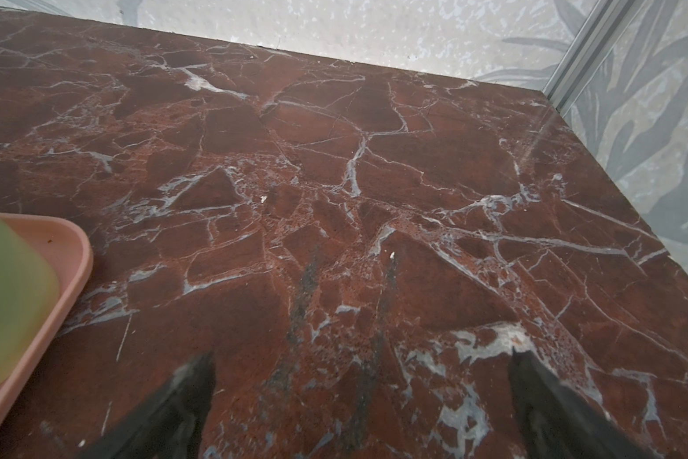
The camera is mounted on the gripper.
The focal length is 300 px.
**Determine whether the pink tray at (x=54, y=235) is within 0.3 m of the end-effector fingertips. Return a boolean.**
True

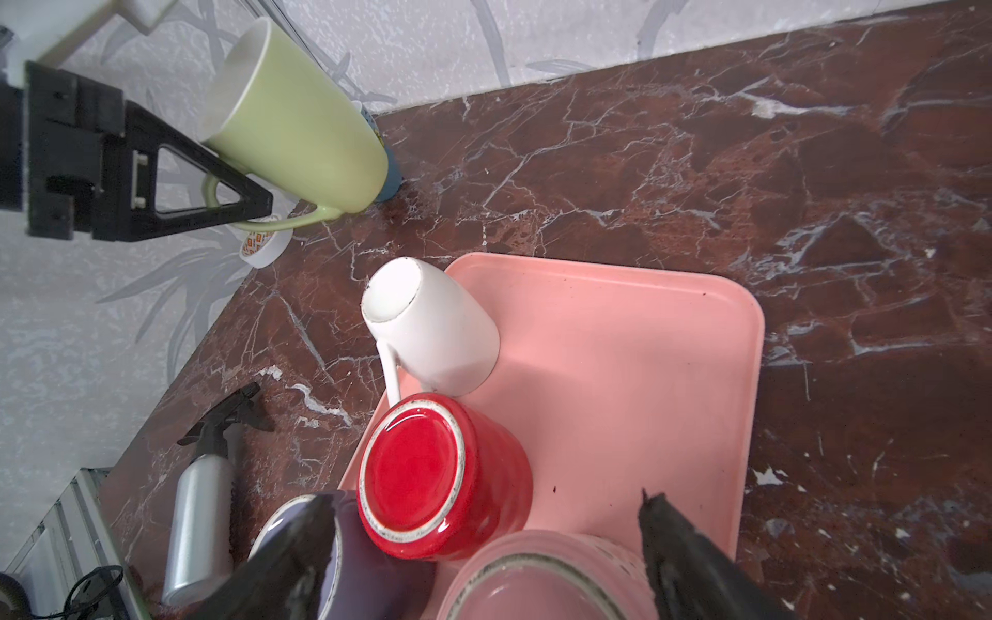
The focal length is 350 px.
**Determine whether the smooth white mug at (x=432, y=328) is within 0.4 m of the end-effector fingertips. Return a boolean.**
True

